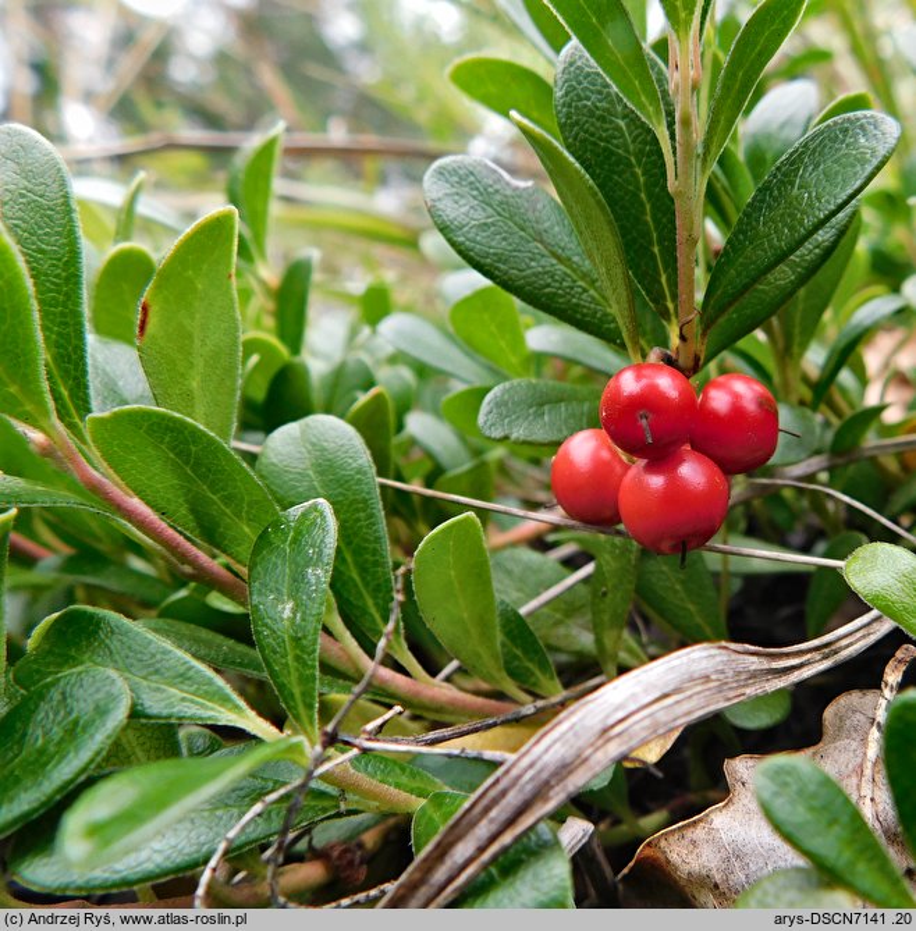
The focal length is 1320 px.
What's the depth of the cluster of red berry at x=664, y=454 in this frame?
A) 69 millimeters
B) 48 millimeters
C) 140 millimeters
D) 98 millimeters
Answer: D
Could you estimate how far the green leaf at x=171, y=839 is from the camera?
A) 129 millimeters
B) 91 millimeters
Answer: B
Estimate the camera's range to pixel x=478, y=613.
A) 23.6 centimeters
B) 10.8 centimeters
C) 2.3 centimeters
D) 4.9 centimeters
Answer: B
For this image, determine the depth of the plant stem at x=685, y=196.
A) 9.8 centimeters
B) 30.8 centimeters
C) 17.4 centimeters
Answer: A
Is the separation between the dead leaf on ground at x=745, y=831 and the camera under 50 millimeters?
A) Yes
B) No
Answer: B
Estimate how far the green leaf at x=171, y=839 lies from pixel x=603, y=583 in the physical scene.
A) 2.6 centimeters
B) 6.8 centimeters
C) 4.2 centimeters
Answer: C
